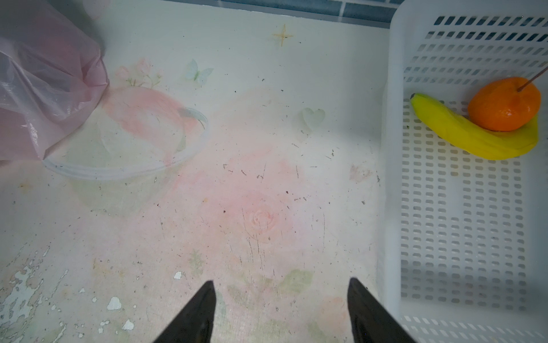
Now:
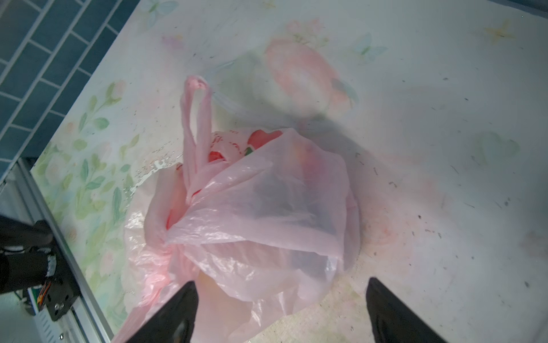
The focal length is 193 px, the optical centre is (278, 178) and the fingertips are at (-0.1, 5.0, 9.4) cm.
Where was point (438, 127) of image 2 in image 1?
[272, 118]
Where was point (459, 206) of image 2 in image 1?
[308, 171]
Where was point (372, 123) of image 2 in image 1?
[225, 134]
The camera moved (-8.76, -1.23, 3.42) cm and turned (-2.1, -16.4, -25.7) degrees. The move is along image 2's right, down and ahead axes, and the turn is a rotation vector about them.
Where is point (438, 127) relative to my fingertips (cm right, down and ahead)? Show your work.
Match in image 1: (272, 118)
Lens distortion: small
Without the rotation = (272, 118) rotated by (2.1, 16.4, 25.7) degrees = (357, 123)
Shift in x = 357 - 438 = -81 px
Pixels from centre = 357 - 278 = 79 px
Depth = (focal length · move right - pixels from centre · move ahead) / shift = (193 · (-8.76) - 79 · 3.42) / (-81) = (-1690.68 - 270.18) / (-81) = -1960.86 / (-81) = 24.2 cm
Right of the camera ≈ 20.0 cm
Down from the camera ≈ -6.0 cm
Offset = (right, down, depth) - fingertips = (20.0, -6.0, 24.2) - (-0.1, 5.0, 9.4) = (20.1, -11.0, 14.8) cm
Is that point where the fingertips would close? no
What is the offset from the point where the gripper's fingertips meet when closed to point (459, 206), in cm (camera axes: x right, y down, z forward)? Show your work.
Match in image 1: (308, 171)
Lens distortion: small
Without the rotation = (308, 171) rotated by (2.1, 16.4, 25.7) degrees = (369, 191)
Shift in x = 369 - 459 = -90 px
Pixels from centre = 369 - 278 = 91 px
Depth = (focal length · move right - pixels from centre · move ahead) / shift = (193 · (-8.76) - 91 · 3.42) / (-90) = (-1690.68 - 311.22) / (-90) = -2001.9 / (-90) = 22.2 cm
Right of the camera ≈ 20.8 cm
Down from the camera ≈ 3.0 cm
Offset = (right, down, depth) - fingertips = (20.8, 3.0, 22.2) - (-0.1, 5.0, 9.4) = (20.9, -2.0, 12.8) cm
Is that point where the fingertips would close? no
